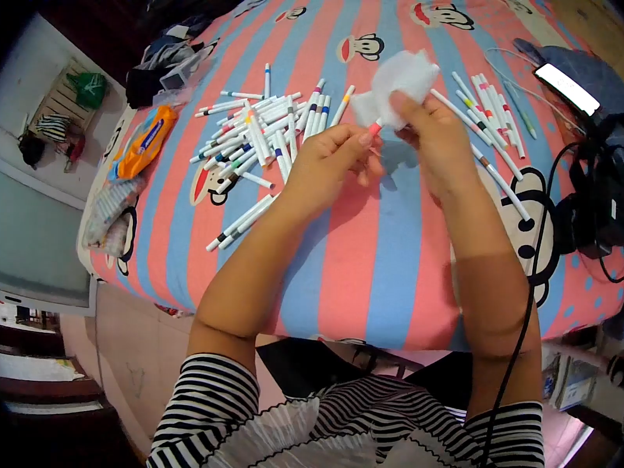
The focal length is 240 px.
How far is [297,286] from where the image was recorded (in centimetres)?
30.4

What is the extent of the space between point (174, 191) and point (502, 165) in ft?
1.770

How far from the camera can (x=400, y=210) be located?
27.6cm

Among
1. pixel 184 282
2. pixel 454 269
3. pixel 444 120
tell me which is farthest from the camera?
pixel 184 282

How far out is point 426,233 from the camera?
0.863 feet

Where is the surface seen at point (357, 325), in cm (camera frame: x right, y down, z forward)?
(5.7, 11.7, 28.6)

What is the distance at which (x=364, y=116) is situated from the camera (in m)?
0.220

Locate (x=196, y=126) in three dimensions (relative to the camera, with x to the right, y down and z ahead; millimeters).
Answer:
(-251, -227, 434)

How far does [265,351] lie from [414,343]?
0.364 metres

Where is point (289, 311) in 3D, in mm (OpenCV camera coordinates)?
(-31, 104, 314)

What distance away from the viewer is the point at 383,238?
0.904 feet

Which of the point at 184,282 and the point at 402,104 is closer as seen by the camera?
the point at 402,104

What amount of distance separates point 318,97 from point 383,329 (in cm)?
36.1

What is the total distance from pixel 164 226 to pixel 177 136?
21.3 centimetres

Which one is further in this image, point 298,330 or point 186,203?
point 186,203

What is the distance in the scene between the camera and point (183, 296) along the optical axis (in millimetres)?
368

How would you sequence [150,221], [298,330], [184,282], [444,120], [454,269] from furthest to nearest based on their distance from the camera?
1. [150,221]
2. [184,282]
3. [298,330]
4. [454,269]
5. [444,120]

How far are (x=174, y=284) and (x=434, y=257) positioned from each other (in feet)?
1.338

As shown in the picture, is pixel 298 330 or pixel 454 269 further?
pixel 298 330

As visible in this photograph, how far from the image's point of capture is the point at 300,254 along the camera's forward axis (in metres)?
0.302

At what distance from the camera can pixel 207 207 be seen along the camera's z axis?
0.368 metres

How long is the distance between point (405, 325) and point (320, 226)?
0.540 ft

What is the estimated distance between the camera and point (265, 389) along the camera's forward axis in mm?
494
